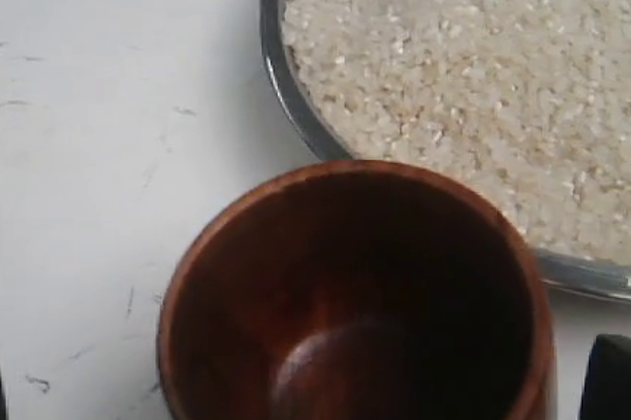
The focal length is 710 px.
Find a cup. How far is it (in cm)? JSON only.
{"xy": [355, 343], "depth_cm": 17.3}
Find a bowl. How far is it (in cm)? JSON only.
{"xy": [591, 278], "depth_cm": 16.0}
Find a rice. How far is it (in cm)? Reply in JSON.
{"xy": [551, 61], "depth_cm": 19.4}
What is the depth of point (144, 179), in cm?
24.8
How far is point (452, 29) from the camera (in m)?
0.202
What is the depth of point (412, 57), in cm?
20.1
